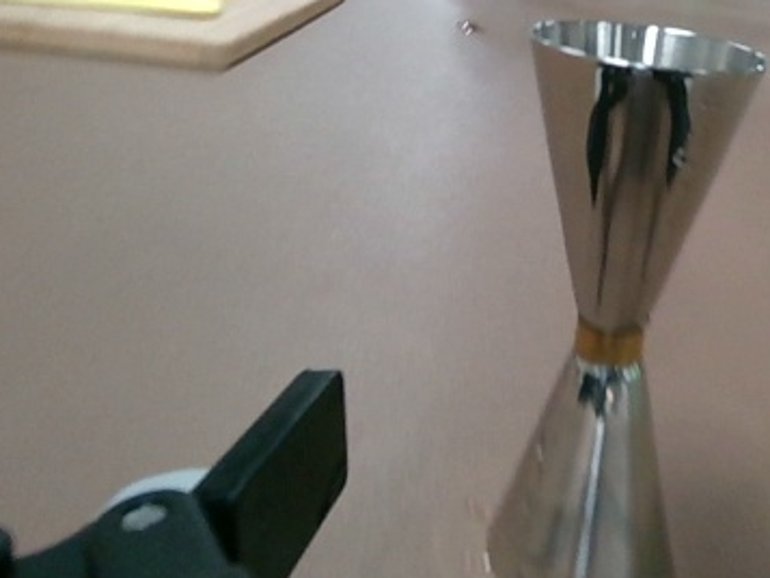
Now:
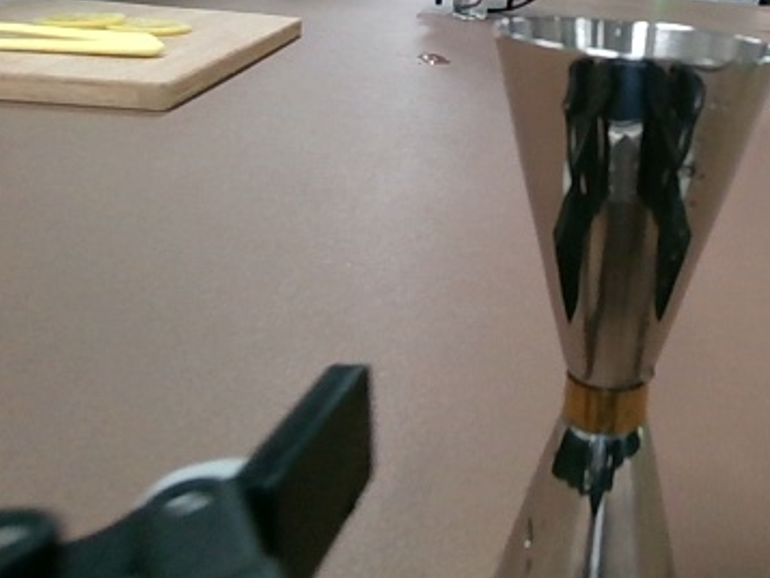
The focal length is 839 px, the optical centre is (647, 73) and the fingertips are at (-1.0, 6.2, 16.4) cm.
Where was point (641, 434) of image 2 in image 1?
[637, 369]
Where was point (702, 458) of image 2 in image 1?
[693, 396]
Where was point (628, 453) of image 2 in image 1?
[625, 381]
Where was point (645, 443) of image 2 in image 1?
[640, 374]
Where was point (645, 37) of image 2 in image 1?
[655, 43]
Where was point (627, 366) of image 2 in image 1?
[627, 313]
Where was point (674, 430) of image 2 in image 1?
[668, 373]
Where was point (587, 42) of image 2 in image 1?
[606, 47]
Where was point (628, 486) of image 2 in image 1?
[625, 411]
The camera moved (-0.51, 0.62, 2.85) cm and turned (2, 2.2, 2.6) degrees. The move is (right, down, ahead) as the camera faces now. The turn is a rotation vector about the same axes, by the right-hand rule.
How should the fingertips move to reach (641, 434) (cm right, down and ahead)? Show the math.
Same point in image 1: (637, 369)
Lens distortion: small
Corrected for the turn = (637, 369) rotated by (-2, -2.2, -2.6) degrees = (619, 404)
Disparity in y = 404 − 434 = -30 px
Pixels from centre = 404 − 73 = 331 px
Depth = (focal length × move down − pixels from centre × move ahead) / disparity = (839 × 0.62 − 331 × 2.85) / (-30) = (520.18 − 943.35) / (-30) = -423.17 / (-30) = 14.1 cm
Right of the camera = (x − centre x) × depth / focal length = (641 − 647) × 14.1 / 839 = -0.1 cm
Down from the camera = (y − centre y) × depth / focal length = (434 − 73) × 14.1 / 839 = 6.1 cm
Offset = (right, down, depth) − fingertips = (-0.1, 6.1, 14.1) − (-1.0, 6.2, 16.4) = (0.9, -0.1, -2.3) cm
Between the fingers? yes
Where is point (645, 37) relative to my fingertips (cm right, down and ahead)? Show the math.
Same point in image 1: (655, 43)
Lens distortion: small
Corrected for the turn = (655, 43) rotated by (-2, -2.2, -2.6) degrees = (622, 73)
Disparity in y = 73 − 37 = 36 px
Pixels from centre = 73 − 73 = 0 px
Depth = (focal length × move down − pixels from centre × move ahead) / disparity = (839 × 0.62 − 0 × 2.85) / 36 = (520.18 − 0) / 36 = 520.18 / 36 = 14.4 cm
Right of the camera = (x − centre x) × depth / focal length = (645 − 647) × 14.4 / 839 = 0.0 cm
Down from the camera = (y − centre y) × depth / focal length = (37 − 73) × 14.4 / 839 = -0.6 cm
Offset = (right, down, depth) − fingertips = (0.0, -0.6, 14.4) − (-1.0, 6.2, 16.4) = (1.0, -6.8, -2.0) cm
Between the fingers? no
